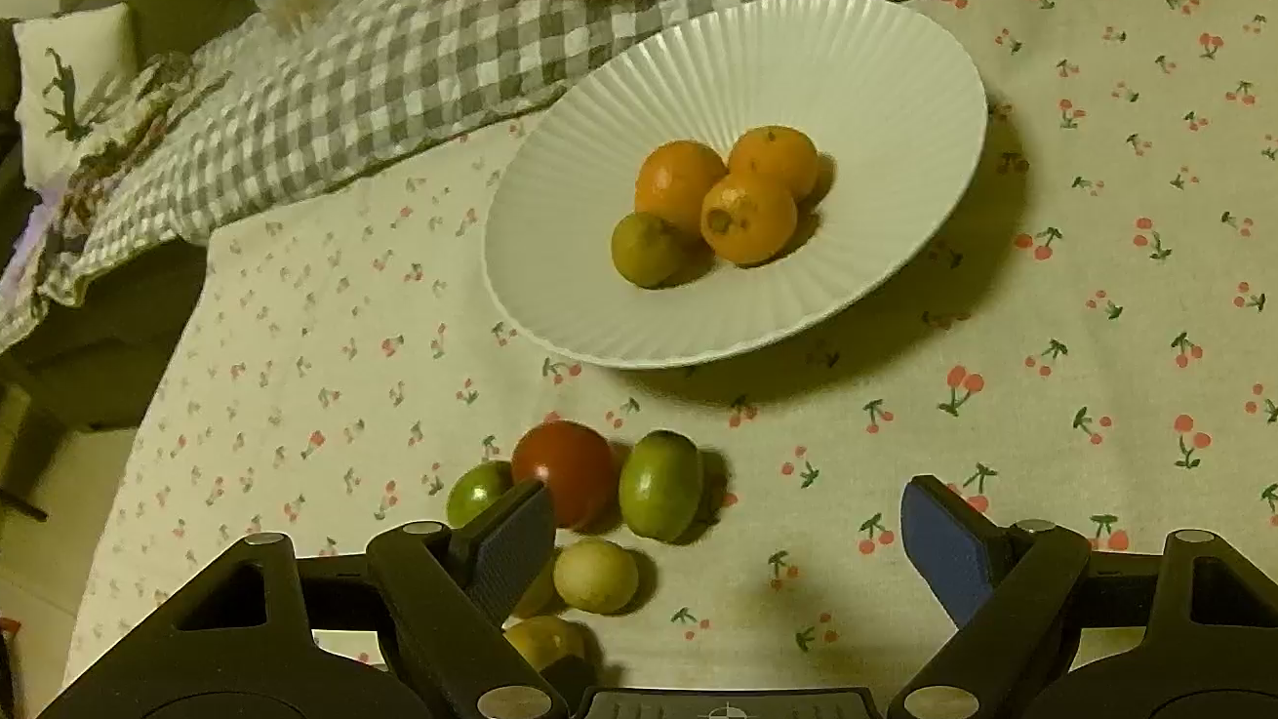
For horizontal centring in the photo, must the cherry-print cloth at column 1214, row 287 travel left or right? Left
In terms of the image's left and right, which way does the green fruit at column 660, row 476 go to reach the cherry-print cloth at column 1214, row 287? Right
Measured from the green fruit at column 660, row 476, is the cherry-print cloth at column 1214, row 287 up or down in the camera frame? Up
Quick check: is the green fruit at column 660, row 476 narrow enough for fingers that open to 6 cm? Yes
